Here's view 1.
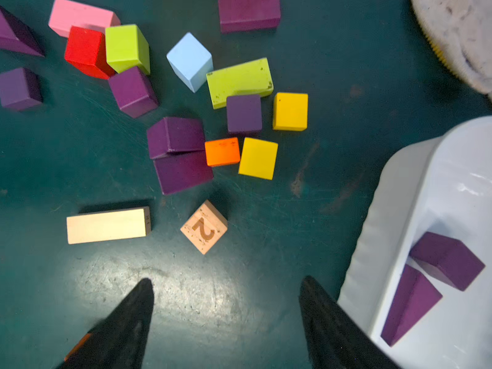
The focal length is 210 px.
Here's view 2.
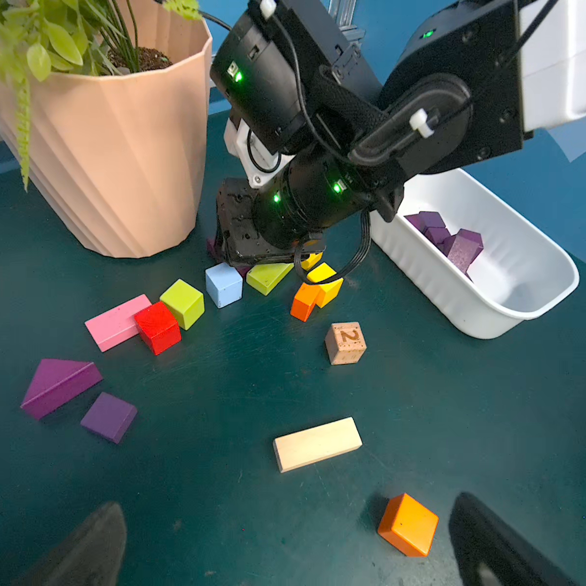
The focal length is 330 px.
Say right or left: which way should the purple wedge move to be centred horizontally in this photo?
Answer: right
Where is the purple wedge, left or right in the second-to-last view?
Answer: right
